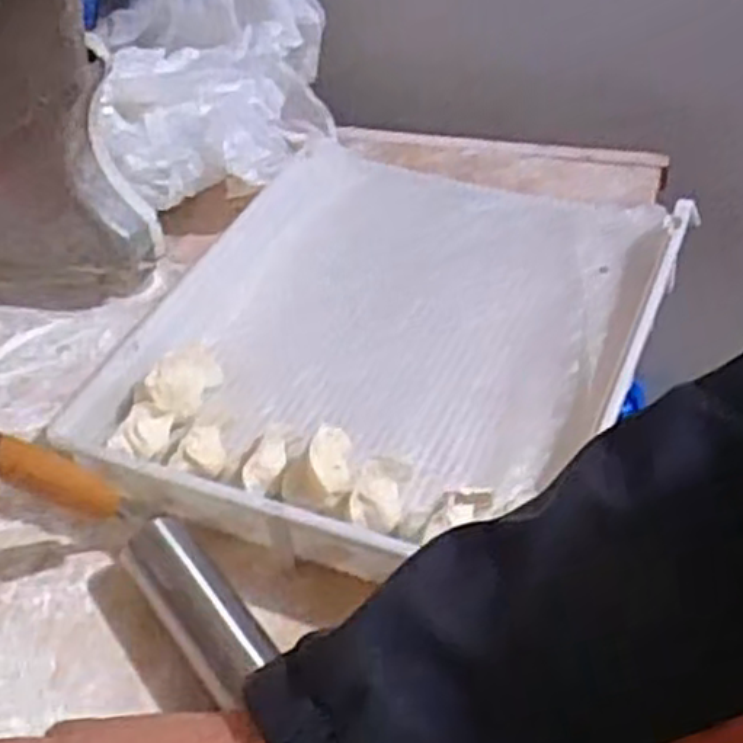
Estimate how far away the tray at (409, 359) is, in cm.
66.5
